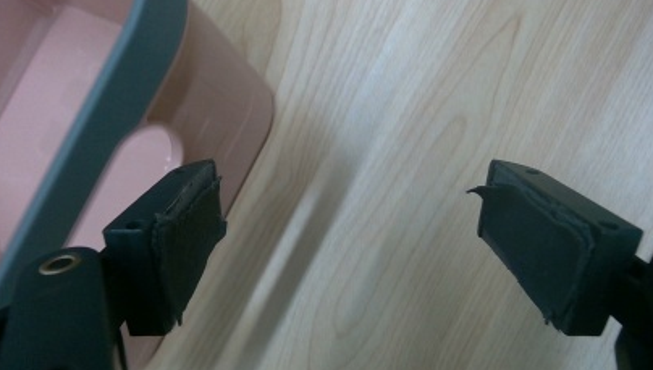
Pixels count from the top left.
**Question:** How far from the camera would you say point (60,275) is, in cm? Format: JSON
**Answer:** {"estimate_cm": 6.3}

**Question:** So how far away from us is point (404,183) in this picture, in cm? Format: JSON
**Answer:** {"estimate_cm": 14.8}

**Question:** Depth of point (264,212) from the viewer, in cm? Format: JSON
**Answer:** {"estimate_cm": 16.9}

**Question:** Compute the depth of point (299,91) in camera coordinates. Report lengths in cm. Format: JSON
**Answer:** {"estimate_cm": 17.6}

**Question:** How far is point (196,298) from me, looking through this camera, in cm? Format: JSON
**Answer:** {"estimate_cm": 17.4}

**Question:** Depth reading at point (312,233), in cm? Format: JSON
**Answer:** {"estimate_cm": 15.9}

**Question:** depth from camera for point (551,63)
Report lengths in cm. Format: JSON
**Answer:** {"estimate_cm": 13.7}

**Question:** From point (196,298), how far is point (551,63), in cm? Format: JSON
**Answer:** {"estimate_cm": 18.9}

